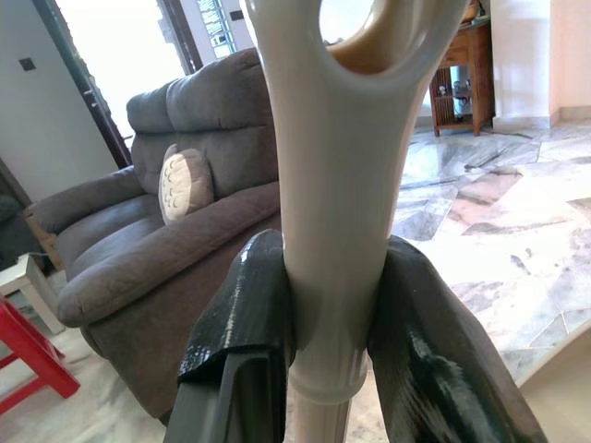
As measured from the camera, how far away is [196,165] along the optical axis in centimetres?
116.8

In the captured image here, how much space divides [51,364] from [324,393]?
60.25 inches

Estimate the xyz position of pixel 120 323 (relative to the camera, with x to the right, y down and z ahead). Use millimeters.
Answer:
(-406, 235, 858)

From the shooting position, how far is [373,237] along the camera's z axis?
0.229 ft

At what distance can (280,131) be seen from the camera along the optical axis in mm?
67

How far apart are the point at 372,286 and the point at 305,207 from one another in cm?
2.3

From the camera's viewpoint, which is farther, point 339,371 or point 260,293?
point 339,371

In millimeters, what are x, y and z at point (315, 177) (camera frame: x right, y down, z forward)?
(3, -7, 62)

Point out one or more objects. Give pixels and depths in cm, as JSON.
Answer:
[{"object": "broom handle", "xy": [338, 184], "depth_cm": 6.2}]

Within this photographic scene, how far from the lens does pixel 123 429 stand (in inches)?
43.98

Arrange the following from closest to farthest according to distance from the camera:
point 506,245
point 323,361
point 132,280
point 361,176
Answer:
1. point 361,176
2. point 323,361
3. point 132,280
4. point 506,245

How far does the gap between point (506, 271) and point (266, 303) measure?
1354mm

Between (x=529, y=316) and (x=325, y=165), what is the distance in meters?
1.206

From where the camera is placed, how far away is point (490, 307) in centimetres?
110.9

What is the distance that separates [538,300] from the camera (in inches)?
42.58

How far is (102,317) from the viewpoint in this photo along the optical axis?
840mm

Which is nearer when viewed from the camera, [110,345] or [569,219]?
[110,345]

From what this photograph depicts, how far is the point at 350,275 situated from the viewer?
0.232ft
